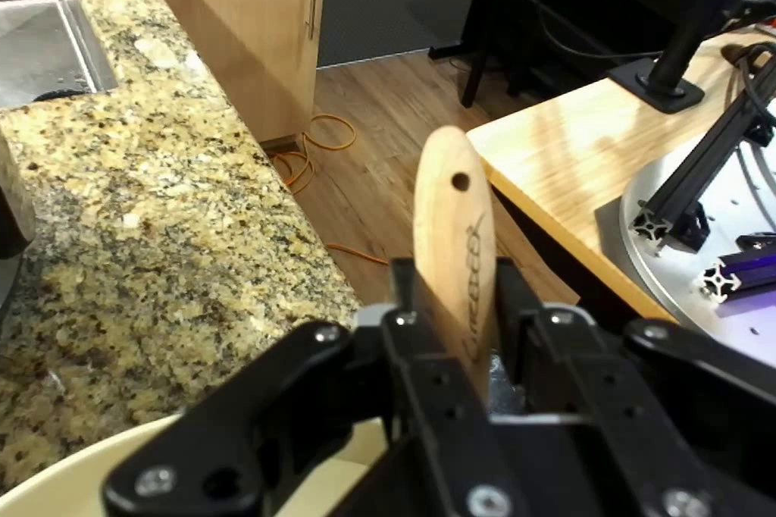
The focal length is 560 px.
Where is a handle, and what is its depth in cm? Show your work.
Location: (455, 250)
Edge pixels: (415, 266), (496, 263)
Size in pixels = √((496 - 415)² + (266 - 263)²) = 81 px
Physical size ≈ 2.2 cm
Distance = focal length · physical size / size in pixels = 560 · 2.2 / 81 = 15.2 cm
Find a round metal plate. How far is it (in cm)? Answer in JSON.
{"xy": [771, 192], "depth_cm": 49.6}
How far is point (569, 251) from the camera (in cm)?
45.5
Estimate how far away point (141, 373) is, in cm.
35.3
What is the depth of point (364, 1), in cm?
255.3
